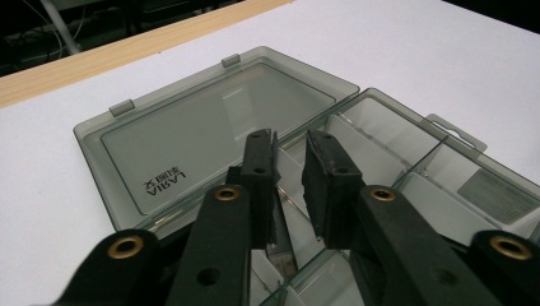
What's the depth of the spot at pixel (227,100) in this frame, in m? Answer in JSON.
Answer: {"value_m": 0.259}
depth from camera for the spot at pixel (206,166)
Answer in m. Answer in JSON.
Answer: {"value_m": 0.211}
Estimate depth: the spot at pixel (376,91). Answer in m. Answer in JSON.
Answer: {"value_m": 0.209}
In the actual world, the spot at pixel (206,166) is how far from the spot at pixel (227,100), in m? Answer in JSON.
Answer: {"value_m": 0.077}
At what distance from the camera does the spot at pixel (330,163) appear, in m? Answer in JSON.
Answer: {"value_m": 0.084}
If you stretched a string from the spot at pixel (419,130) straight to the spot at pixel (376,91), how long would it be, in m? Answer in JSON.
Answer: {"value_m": 0.043}
